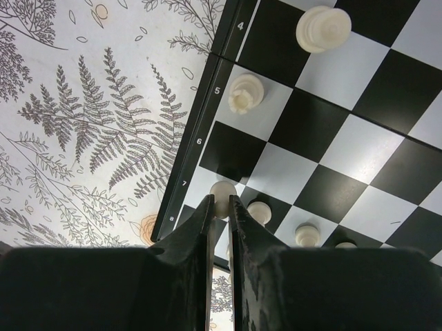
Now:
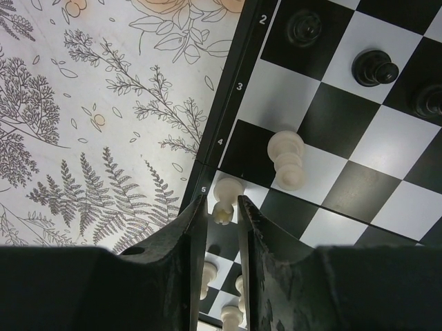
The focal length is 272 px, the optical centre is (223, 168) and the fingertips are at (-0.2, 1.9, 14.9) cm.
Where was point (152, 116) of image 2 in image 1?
[162, 5]
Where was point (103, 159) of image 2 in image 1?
[105, 64]
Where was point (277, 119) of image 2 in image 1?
out of view
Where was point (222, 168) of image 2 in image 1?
[241, 62]
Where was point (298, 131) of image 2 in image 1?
[335, 6]
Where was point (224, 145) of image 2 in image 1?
[244, 31]
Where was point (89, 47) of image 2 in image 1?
out of view
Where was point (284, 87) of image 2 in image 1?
out of view
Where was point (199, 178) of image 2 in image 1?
[213, 77]
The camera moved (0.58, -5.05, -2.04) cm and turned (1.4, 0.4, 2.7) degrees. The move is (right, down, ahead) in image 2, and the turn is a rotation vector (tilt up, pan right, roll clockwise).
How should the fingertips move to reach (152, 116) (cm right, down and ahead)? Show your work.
In image 1: (162, 5)
Lens distortion: small
Corrected for the turn = (162, 5) rotated by (-1.4, -0.4, -2.7) degrees = (154, 17)
Parallax in y = 17 - 116 = -99 px
Pixels from centre = 17 - 168 = -151 px
Depth = (focal length · move down - pixels from centre · move ahead) / parallax = (272 · (-5.05) - (-151) · (-2.04)) / (-99) = (-1373.6 - 308.04) / (-99) = -1681.64 / (-99) = 17.0 cm
Right of the camera = (x - centre x) · depth / focal length = (152 - 223) · 17.0 / 272 = -4.4 cm
Down from the camera = (y - centre y) · depth / focal length = (116 - 168) · 17.0 / 272 = -3.2 cm
Offset = (right, down, depth) - fingertips = (-4.4, -3.2, 17.0) - (-0.2, 1.9, 14.9) = (-4.2, -5.1, 2.1) cm
Would the fingertips close on that exact spot? no
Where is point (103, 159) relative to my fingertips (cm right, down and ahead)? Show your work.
In image 1: (105, 64)
Lens distortion: small
Corrected for the turn = (105, 64) rotated by (-1.4, -0.4, -2.7) degrees = (99, 77)
Parallax in y = 77 - 159 = -82 px
Pixels from centre = 77 - 168 = -91 px
Depth = (focal length · move down - pixels from centre · move ahead) / parallax = (272 · (-5.05) - (-91) · (-2.04)) / (-82) = (-1373.6 - 185.64) / (-82) = -1559.24 / (-82) = 19.0 cm
Right of the camera = (x - centre x) · depth / focal length = (103 - 223) · 19.0 / 272 = -8.4 cm
Down from the camera = (y - centre y) · depth / focal length = (159 - 168) · 19.0 / 272 = -0.6 cm
Offset = (right, down, depth) - fingertips = (-8.4, -0.6, 19.0) - (-0.2, 1.9, 14.9) = (-8.2, -2.5, 4.1) cm
Would the fingertips close on that exact spot? no
